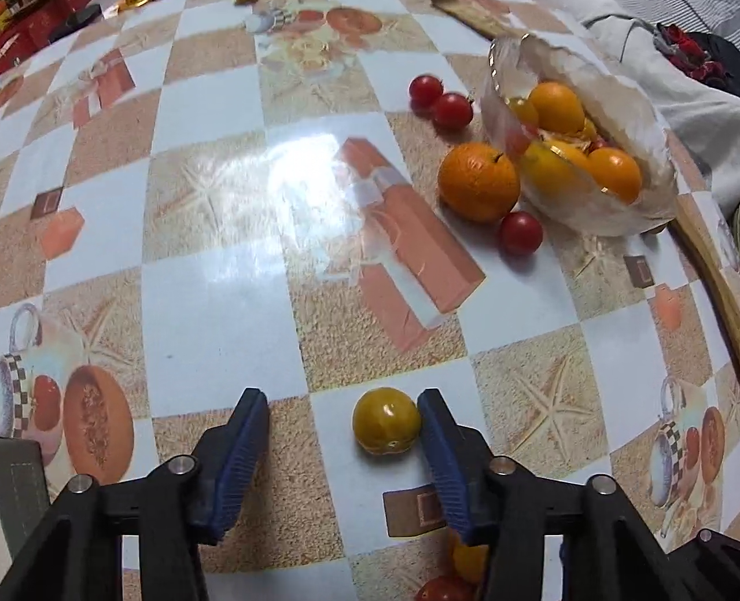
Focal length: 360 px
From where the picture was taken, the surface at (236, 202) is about 0.148 m away.
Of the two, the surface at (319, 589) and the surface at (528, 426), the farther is the surface at (528, 426).
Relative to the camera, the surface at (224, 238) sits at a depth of 0.142 m.
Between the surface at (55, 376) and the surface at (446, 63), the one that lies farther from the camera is the surface at (446, 63).
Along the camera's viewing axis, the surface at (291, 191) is 0.153 m out.
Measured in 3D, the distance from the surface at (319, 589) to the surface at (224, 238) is 0.150 m.
